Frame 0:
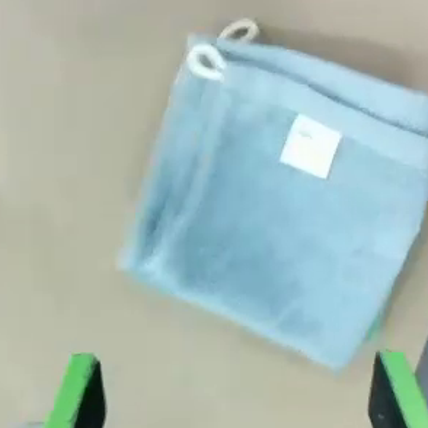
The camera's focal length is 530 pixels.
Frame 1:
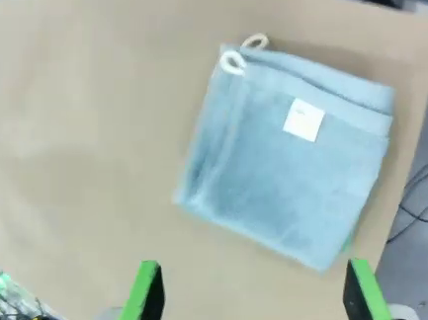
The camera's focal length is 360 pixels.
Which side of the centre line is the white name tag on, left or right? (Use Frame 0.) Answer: right
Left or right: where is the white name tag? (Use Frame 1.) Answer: right
